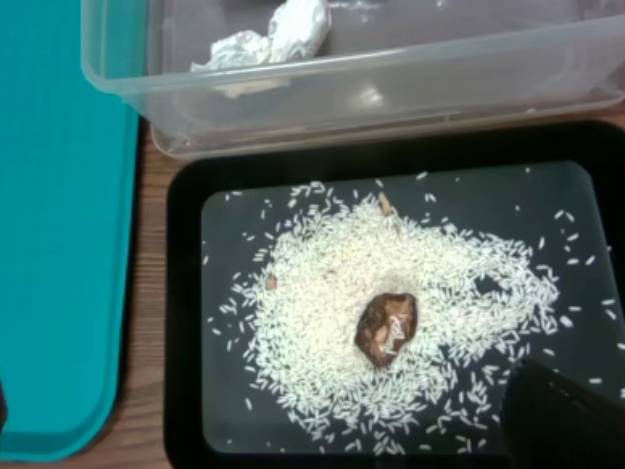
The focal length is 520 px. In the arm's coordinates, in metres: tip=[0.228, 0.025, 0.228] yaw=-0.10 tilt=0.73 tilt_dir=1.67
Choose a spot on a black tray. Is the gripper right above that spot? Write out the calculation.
Black tray: at (593, 145)
Spot straight below the gripper: (320, 360)
Offset right in the image ≈ 0.164 m
Offset up in the image ≈ 0.120 m
Image right, in the arm's axes = (cos(yaw), sin(yaw)) = (cos(-0.10), sin(-0.10)) = (0.995, -0.100)
Image up, in the arm's axes = (-sin(yaw), cos(yaw)) = (0.100, 0.995)
Move = offset right * image right + offset up * image up = 0.164 * (0.995, -0.100) + 0.120 * (0.100, 0.995) = (0.175, 0.103) m
Goal = tip + move = (0.228, 0.025) + (0.175, 0.103) = (0.403, 0.128) m
Length of the move = sqrt(0.175^2 + 0.103^2) = 0.203 m
Lined up (within 0.02 m)? 0.203 >= 0.02, so no
